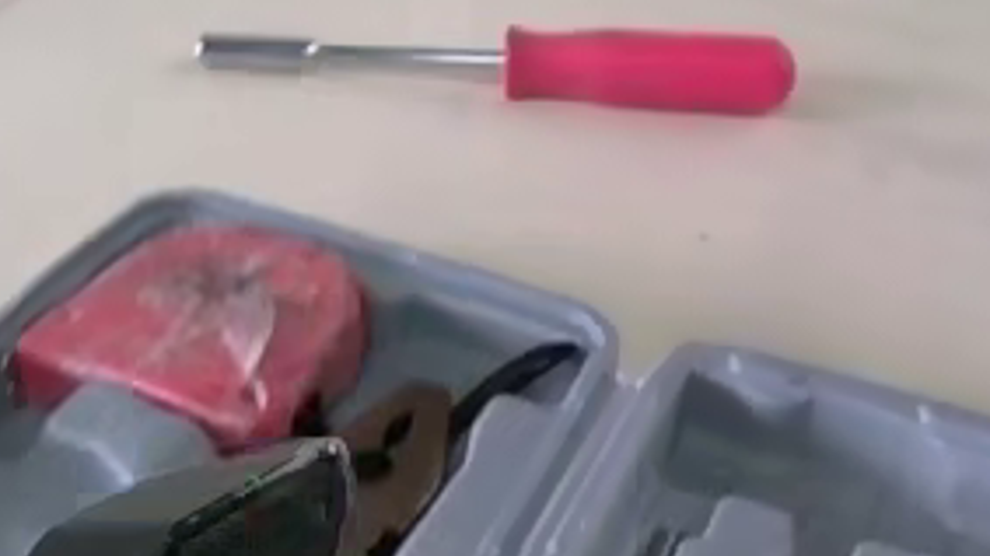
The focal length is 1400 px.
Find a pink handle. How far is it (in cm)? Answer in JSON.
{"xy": [617, 68], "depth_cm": 39.0}
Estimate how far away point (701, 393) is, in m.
0.279
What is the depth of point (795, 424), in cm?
27.8
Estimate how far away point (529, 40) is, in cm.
39.3
